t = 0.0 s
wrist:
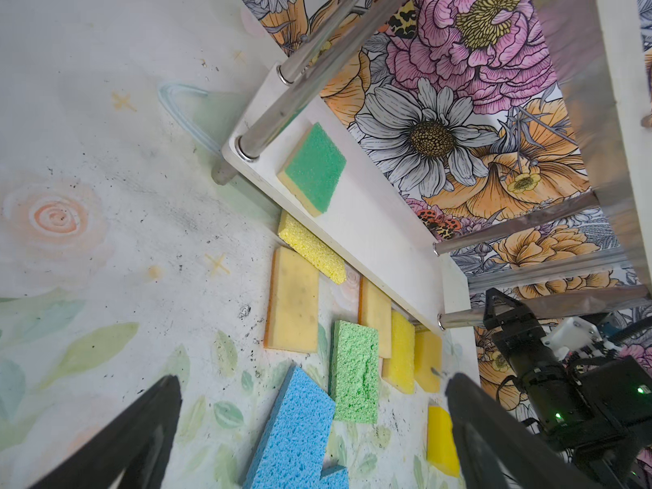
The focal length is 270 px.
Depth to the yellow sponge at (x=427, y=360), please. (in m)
about 0.551 m

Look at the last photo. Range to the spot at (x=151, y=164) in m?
about 0.279 m

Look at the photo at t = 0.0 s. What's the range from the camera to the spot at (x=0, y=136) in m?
about 0.200 m

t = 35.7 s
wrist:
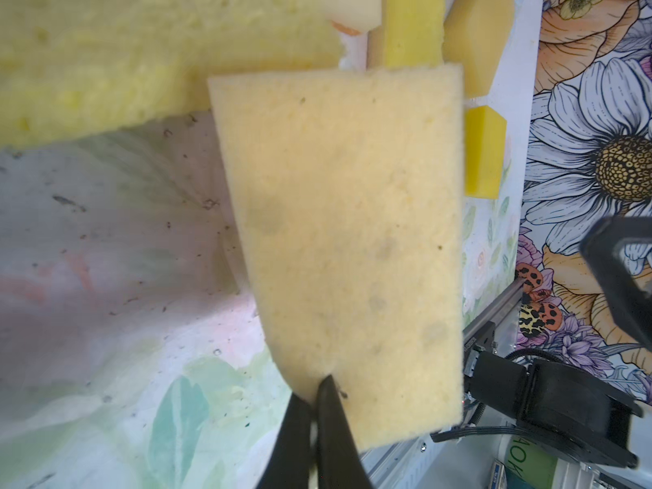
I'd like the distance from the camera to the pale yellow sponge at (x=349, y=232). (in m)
about 0.081 m

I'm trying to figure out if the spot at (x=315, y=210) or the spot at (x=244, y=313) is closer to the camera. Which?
the spot at (x=315, y=210)

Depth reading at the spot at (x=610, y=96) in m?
about 0.477 m

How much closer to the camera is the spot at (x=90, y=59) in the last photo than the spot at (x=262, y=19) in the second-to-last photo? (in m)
0.444 m

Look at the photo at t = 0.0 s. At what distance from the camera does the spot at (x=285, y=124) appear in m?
about 0.263 m

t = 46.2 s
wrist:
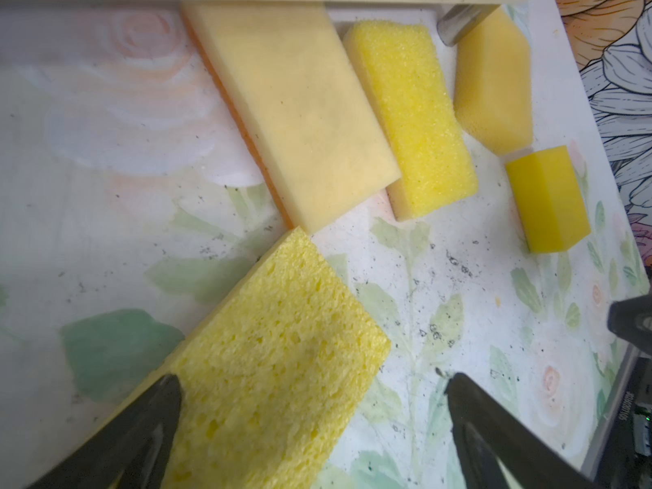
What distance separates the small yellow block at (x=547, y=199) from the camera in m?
about 0.248 m

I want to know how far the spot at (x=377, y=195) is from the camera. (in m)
about 0.175 m

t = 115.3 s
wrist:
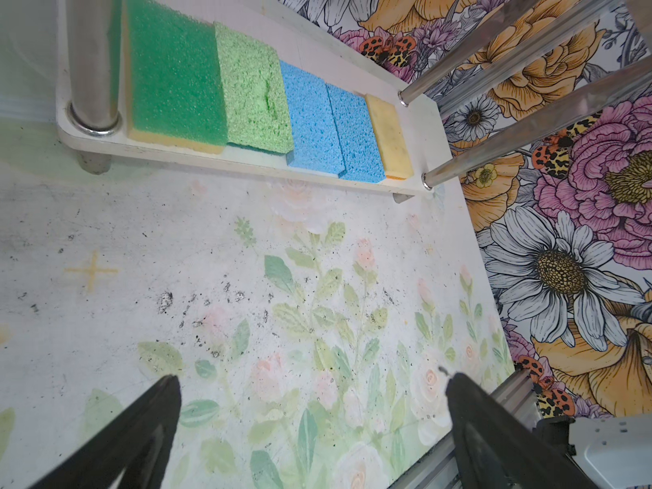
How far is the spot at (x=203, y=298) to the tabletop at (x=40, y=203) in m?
about 0.143 m

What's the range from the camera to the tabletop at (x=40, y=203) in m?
about 0.205 m

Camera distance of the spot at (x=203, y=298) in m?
about 0.265 m

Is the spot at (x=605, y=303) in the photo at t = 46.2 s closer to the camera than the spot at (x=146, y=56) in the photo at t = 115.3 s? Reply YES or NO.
NO

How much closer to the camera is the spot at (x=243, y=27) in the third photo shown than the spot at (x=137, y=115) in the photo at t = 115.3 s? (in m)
0.068 m

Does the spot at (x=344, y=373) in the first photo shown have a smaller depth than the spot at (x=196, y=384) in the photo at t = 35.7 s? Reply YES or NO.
NO

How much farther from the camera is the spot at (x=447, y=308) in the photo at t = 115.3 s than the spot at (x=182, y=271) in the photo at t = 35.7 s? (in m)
0.428 m

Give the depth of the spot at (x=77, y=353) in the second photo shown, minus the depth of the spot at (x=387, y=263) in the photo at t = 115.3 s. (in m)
-0.365 m

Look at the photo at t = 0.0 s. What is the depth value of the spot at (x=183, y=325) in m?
about 0.262 m

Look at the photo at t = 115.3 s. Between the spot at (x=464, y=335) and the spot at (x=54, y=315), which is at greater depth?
the spot at (x=464, y=335)

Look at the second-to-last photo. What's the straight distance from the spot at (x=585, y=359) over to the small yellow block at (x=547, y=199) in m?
about 0.170 m

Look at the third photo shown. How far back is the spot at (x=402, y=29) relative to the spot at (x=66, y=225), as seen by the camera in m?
about 0.082 m

